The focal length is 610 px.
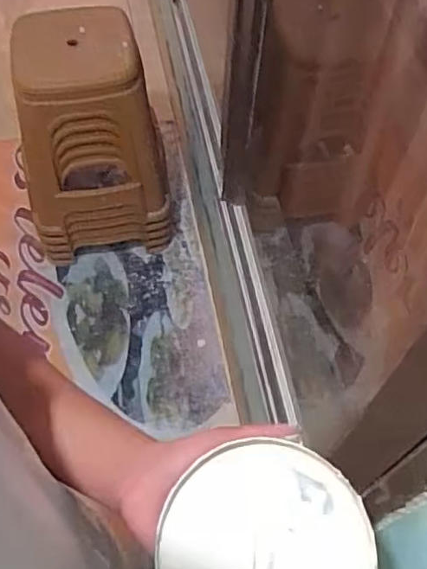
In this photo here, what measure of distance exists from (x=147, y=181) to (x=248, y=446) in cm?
110.2

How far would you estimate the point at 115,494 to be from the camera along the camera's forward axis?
44.7cm

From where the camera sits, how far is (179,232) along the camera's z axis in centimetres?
172.3

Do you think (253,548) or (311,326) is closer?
(253,548)

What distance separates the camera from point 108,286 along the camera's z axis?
5.392 feet

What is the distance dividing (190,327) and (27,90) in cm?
70.7

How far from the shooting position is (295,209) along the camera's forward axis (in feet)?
5.383

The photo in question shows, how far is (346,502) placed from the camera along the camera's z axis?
441 millimetres

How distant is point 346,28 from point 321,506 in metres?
1.291

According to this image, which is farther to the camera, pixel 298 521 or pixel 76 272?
pixel 76 272

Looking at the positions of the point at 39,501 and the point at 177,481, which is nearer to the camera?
the point at 39,501

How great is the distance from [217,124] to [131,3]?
3.739ft

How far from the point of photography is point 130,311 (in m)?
1.618

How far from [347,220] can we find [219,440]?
1.416 m

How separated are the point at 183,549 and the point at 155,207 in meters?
1.194

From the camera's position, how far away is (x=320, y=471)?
17.56 inches

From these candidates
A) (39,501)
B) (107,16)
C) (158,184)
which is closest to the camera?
(39,501)

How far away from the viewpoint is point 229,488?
0.436 m

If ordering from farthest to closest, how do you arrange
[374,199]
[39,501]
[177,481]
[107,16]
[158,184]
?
[374,199] → [158,184] → [107,16] → [177,481] → [39,501]

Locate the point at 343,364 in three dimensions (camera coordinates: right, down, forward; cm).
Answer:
(33.2, 20.4, 156.6)

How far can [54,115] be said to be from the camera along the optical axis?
4.091 ft

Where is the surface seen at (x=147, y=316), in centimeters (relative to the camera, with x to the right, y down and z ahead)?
(-17.5, 8.5, 160.9)

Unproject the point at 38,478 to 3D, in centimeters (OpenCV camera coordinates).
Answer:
(-11.9, 13.1, 41.3)
